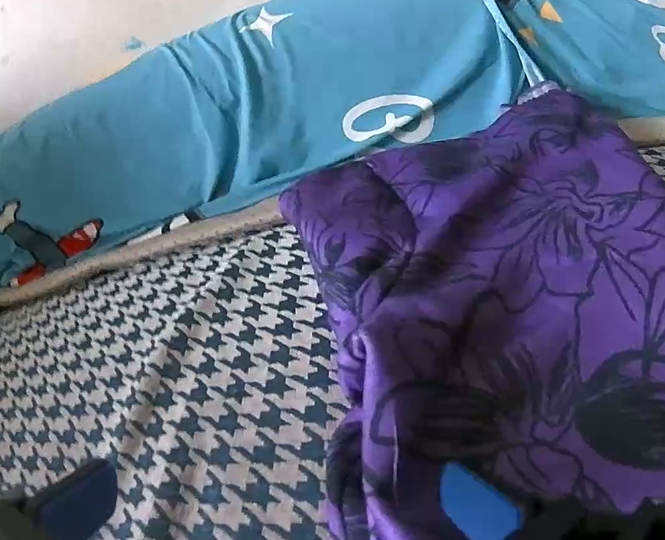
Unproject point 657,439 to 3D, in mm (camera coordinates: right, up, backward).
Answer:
(122, -56, -149)

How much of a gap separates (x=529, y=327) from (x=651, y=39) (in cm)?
35.2

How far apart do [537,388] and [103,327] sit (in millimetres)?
320

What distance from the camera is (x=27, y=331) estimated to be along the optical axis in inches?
15.79

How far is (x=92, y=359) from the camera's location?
0.334 metres

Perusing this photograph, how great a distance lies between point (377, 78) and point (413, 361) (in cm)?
29.5

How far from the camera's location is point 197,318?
328 mm

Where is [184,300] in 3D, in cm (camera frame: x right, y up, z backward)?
(-10.8, -2.1, -35.9)

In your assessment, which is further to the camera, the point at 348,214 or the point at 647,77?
the point at 647,77

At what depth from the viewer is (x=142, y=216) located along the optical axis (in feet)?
1.504

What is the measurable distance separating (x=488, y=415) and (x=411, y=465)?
3.8 centimetres

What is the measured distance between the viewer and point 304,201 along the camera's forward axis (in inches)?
10.94

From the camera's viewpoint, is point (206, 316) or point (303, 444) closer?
point (303, 444)

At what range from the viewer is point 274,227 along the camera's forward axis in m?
0.408

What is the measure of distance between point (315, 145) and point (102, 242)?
0.233 meters

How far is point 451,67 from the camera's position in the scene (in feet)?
1.271

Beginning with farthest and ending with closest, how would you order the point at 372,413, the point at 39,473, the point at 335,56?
the point at 335,56, the point at 39,473, the point at 372,413

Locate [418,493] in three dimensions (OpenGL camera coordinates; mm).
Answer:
(30, -73, -154)

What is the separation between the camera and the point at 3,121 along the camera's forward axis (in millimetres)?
509

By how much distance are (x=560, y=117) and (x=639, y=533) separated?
285mm

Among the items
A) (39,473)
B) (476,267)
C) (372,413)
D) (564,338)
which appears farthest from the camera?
(39,473)

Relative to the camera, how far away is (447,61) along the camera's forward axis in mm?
387

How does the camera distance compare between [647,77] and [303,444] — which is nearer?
[303,444]
